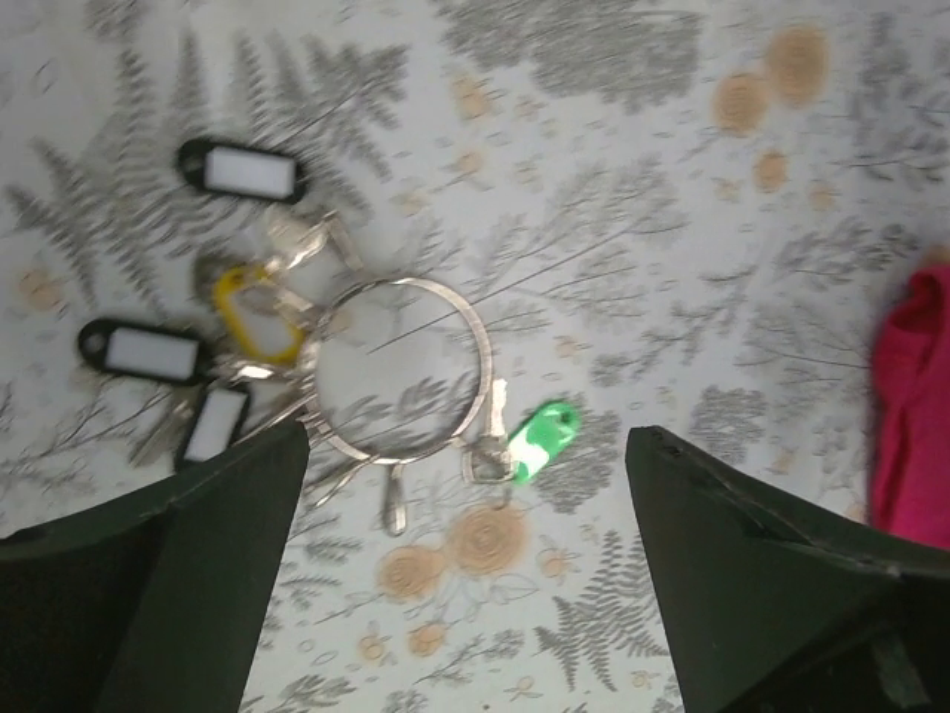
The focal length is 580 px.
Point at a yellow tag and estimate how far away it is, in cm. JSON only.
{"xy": [264, 334], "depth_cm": 23.6}
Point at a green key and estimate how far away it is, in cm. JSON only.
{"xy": [552, 427], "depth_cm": 28.1}
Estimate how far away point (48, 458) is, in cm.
21.9
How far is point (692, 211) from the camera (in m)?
0.29
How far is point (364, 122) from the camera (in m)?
0.23
